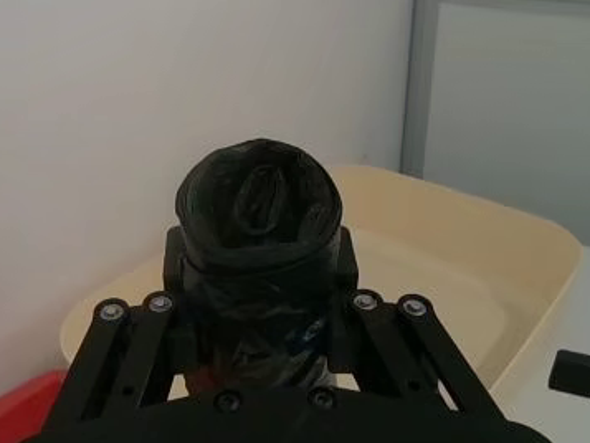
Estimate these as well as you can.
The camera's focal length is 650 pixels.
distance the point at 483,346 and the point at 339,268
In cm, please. 44.3 cm
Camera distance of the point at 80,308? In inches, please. 19.4 in
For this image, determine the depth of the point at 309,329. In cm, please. 15.5 cm
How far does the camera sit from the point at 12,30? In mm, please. 383 mm
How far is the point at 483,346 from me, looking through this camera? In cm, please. 56.7 cm
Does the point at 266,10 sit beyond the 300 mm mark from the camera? yes
